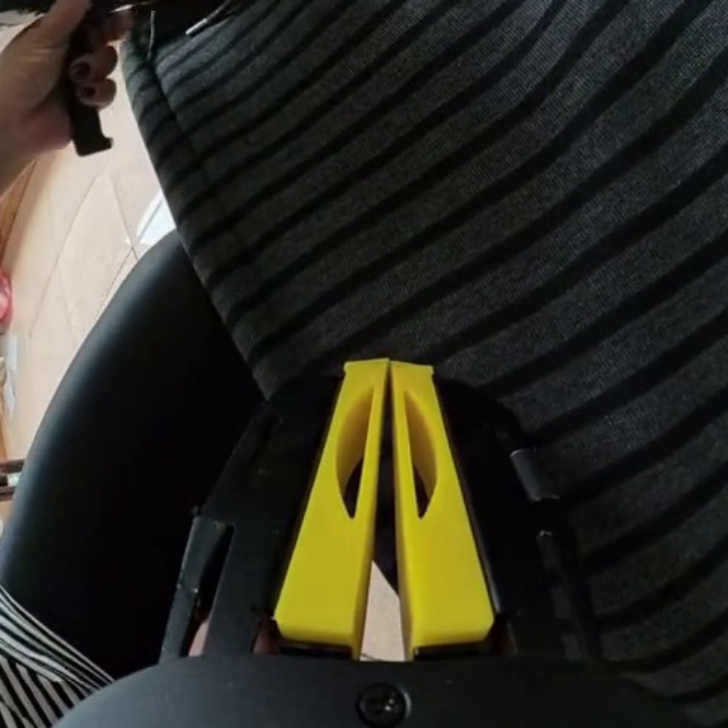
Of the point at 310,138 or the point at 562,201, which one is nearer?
the point at 562,201

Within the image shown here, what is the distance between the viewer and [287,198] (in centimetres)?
20.5

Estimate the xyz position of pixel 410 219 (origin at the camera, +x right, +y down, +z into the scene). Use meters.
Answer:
(0.019, -0.061, 0.174)

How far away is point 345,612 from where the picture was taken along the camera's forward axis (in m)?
0.060

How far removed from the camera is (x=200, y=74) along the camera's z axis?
239mm

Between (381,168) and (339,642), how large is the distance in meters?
0.184

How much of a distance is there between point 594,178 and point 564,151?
0.056 ft

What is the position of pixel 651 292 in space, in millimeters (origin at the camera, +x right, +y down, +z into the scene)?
(95, -25, 121)

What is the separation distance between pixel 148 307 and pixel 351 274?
13.2 cm

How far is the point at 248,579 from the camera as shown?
2.53 inches

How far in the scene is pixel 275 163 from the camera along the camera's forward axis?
0.210 meters

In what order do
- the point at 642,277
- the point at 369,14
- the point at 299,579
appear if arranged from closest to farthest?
the point at 299,579, the point at 642,277, the point at 369,14

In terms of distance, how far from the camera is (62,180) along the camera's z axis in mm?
1688

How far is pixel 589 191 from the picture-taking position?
134mm

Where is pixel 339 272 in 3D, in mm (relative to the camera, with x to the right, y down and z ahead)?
(-11, -41, 189)

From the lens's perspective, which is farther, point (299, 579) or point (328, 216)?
point (328, 216)

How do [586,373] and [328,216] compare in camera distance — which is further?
[328,216]

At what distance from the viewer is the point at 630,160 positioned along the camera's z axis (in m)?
0.124

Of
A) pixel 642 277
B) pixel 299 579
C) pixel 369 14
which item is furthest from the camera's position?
pixel 369 14

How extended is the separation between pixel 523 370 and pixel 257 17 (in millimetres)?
281

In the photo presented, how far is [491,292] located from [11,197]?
10.164 ft

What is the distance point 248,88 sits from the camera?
223mm

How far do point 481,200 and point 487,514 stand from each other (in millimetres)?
127
